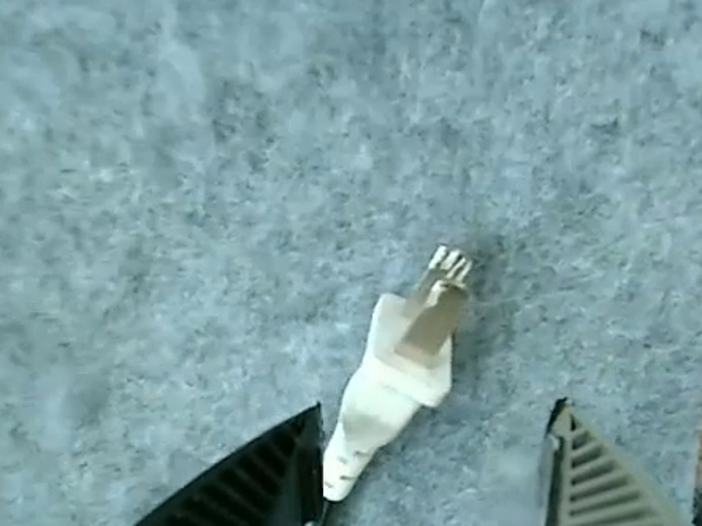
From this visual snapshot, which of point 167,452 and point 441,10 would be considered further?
point 167,452

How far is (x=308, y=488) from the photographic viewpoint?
118 millimetres

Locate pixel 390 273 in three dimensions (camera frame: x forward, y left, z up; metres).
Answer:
(0.127, -0.007, -0.002)

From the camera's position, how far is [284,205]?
4.78 inches

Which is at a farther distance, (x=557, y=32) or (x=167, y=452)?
(x=167, y=452)

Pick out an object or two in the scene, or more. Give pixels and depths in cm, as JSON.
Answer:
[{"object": "grey worktop", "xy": [62, 168], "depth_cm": 11.7}, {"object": "loose two-prong plug", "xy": [401, 360], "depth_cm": 11.3}]

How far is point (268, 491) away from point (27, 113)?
0.225 ft

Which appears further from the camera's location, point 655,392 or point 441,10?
point 655,392

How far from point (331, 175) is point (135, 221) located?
0.034m

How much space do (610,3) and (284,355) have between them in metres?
0.080

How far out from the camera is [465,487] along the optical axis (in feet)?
0.481

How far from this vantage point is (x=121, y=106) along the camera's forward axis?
4.48 inches

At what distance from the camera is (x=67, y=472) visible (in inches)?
5.40

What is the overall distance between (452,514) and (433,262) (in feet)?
0.192

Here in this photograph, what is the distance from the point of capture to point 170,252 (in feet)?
0.404

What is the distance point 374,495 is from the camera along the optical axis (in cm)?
14.6

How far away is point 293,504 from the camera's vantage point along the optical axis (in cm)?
11.2

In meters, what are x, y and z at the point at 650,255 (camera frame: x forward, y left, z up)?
(0.130, -0.054, 0.001)
